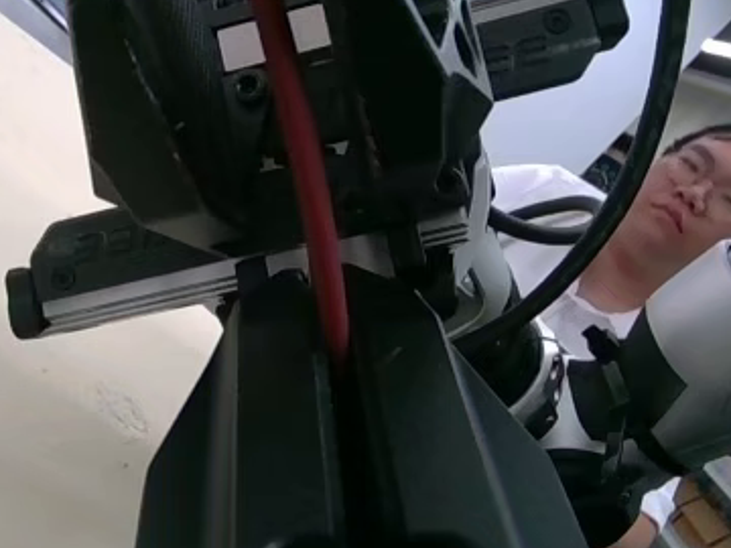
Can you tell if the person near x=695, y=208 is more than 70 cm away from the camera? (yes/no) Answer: yes
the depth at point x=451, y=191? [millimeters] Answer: 119 mm
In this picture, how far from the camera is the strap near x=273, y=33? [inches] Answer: 2.8 in
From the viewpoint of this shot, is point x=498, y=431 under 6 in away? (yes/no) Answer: yes
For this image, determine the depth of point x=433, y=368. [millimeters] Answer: 71 mm
